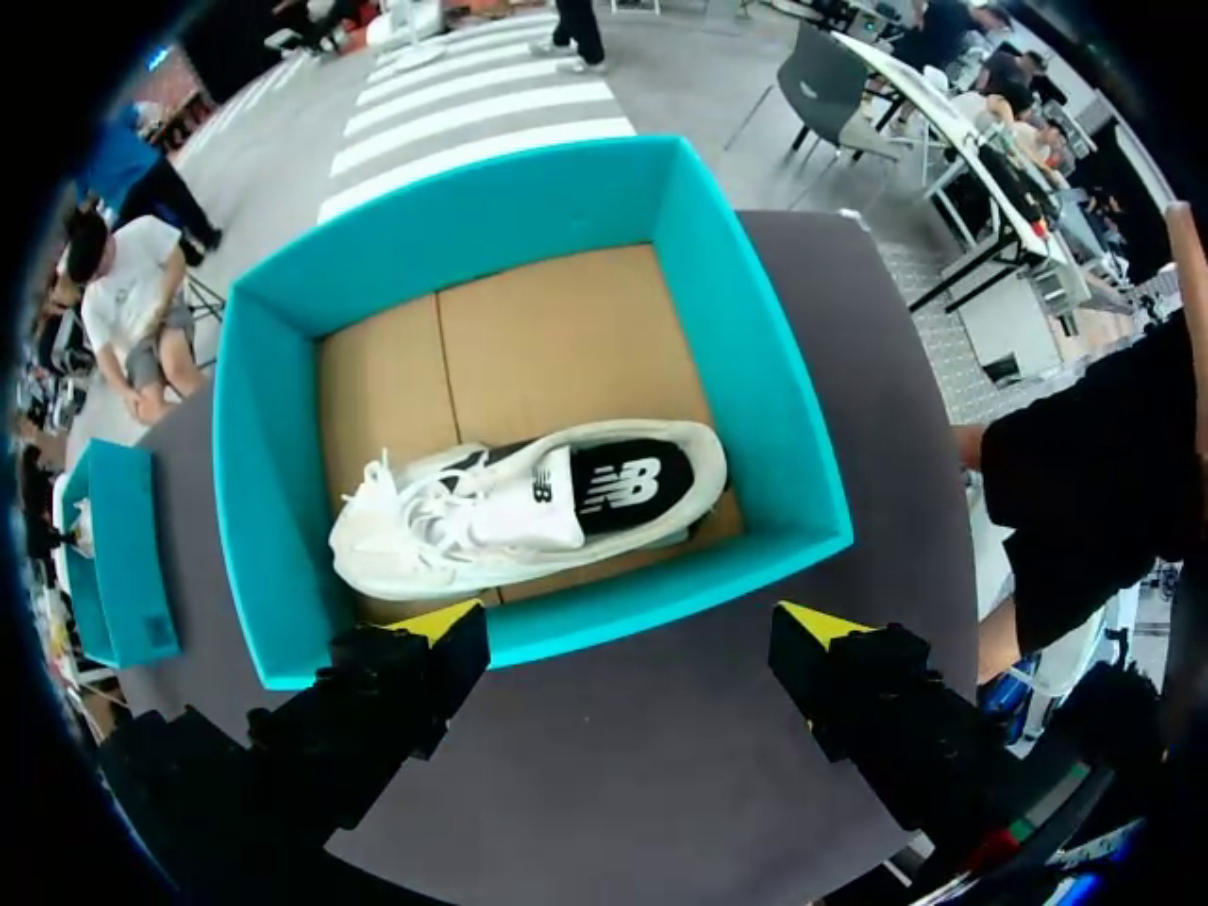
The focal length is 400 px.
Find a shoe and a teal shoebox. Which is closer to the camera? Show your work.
Shoe: at (476, 518), depth ≈ 21.0 cm
Teal shoebox: at (563, 199), depth ≈ 25.5 cm
Comparison: 21.0 < 25.5
Closer to the camera: shoe
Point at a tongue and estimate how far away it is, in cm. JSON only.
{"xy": [525, 510], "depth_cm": 20.3}
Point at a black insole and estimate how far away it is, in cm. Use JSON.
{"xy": [627, 482], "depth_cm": 27.2}
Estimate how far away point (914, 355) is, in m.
0.381
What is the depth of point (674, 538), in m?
0.279
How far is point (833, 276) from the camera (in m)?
0.380
